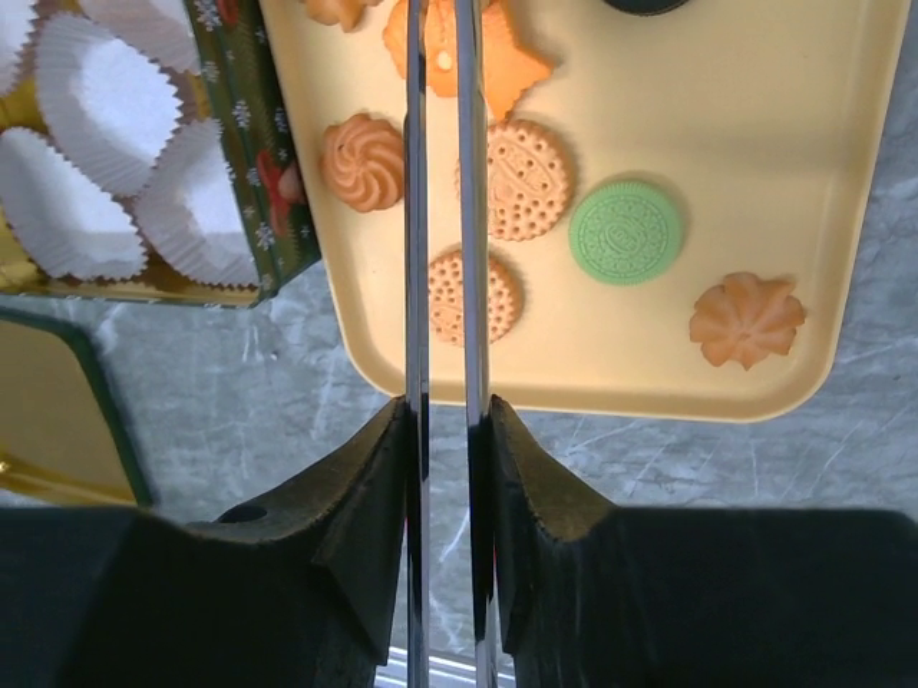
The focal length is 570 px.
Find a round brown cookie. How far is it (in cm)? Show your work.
Position in the image: (531, 178)
Opposite edges: (530, 122), (530, 238)
Size in the image = 238 - 122 = 116 px
Real size ~ 4.5 cm
Depth = focal length * real size / size in the image = 570 * 4.5 / 116 = 22.1 cm
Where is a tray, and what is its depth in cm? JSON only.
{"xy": [743, 106], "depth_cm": 20.1}
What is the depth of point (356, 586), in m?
0.081
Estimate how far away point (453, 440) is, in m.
0.320
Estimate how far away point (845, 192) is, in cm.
20.3
